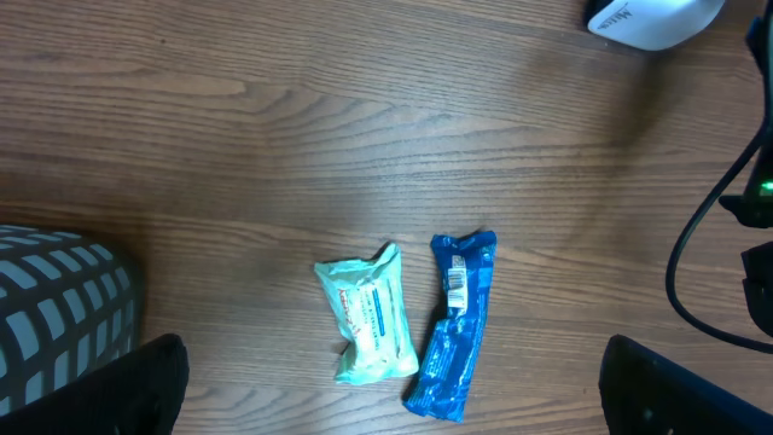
To aim the arm at the white barcode scanner at (647, 24), jog it 22.8cm to the right and 7.5cm up.
The approach-axis offset between the TCP and the white barcode scanner at (647, 24) is 31.2cm.
The camera is separated from the packet at (360, 282) by 34.9cm.
Measured left/right from the fingertips, the packet at (360, 282) sits 2.5cm to the left.
